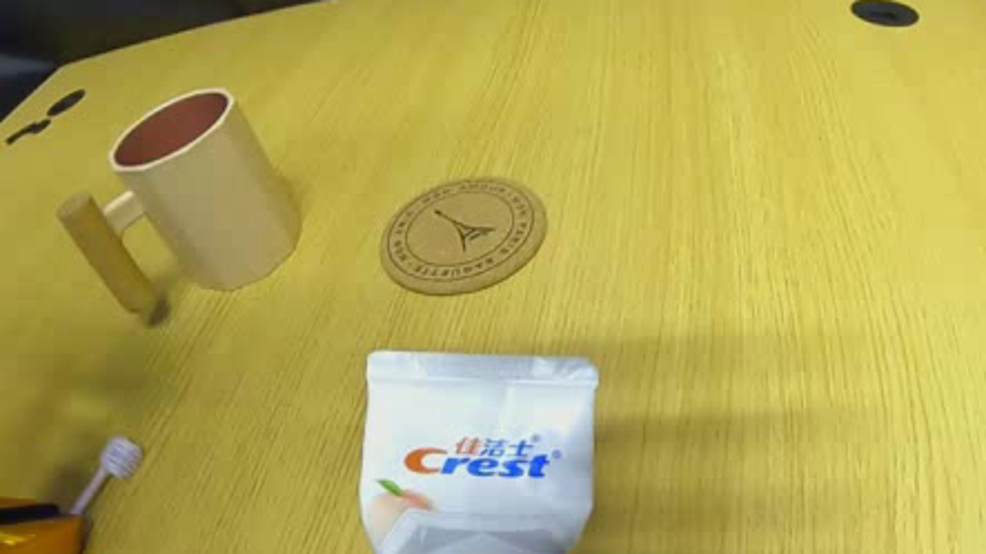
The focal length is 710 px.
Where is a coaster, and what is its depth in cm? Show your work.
Pixel: (464, 234)
Opposite edges: (383, 236), (544, 236)
Size in the image = 544 − 383 = 161 px
Real size ≈ 9.0 cm
Depth = focal length × real size / size in the image = 710 × 9.0 / 161 = 39.7 cm
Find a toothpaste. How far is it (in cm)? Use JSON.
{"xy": [475, 528], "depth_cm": 12.8}
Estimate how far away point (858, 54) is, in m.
0.411
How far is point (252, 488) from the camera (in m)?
0.296
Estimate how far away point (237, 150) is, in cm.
36.2
